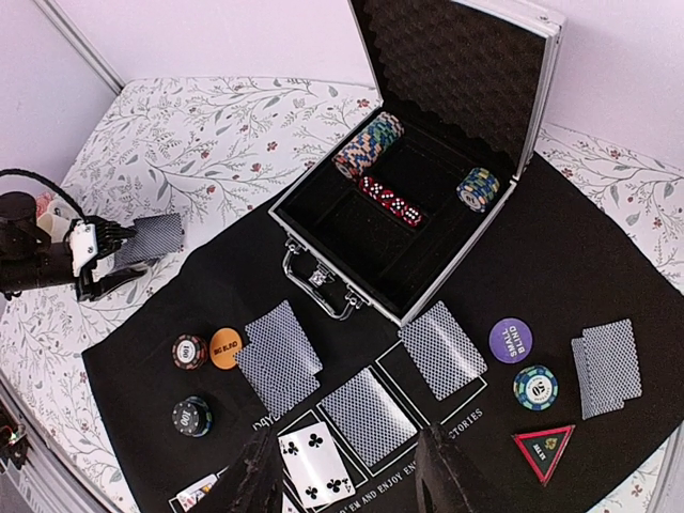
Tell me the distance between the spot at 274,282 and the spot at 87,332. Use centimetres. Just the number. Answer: 33.3
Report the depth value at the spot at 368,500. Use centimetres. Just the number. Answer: 31.1
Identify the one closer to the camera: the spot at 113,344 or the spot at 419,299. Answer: spot at 419,299
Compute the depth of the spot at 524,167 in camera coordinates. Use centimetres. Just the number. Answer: 34.3
